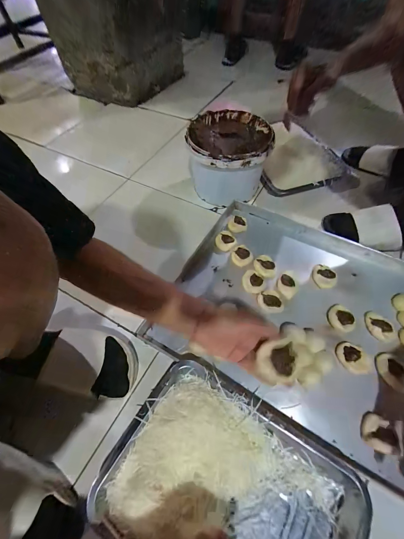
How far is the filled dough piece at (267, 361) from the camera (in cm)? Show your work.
Endpoints: (275, 338), (275, 385)
Actual size ≈ 6.2 cm
Apparent size = 385 − 338 = 47 px
Focal length ≈ 240 px
Distance = focal length × actual size / apparent size = 240 × 6.2 / 47 = 31.7 cm
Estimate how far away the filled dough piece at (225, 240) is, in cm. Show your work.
Endpoints: (215, 241), (236, 241)
Actual size ≈ 5.6 cm
Apparent size = 236 − 215 = 21 px
Distance = focal length × actual size / apparent size = 240 × 5.6 / 21 = 64.0 cm
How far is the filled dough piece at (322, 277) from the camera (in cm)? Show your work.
Endpoints: (311, 276), (337, 276)
Actual size ≈ 6.2 cm
Apparent size = 337 − 311 = 26 px
Distance = focal length × actual size / apparent size = 240 × 6.2 / 26 = 57.2 cm
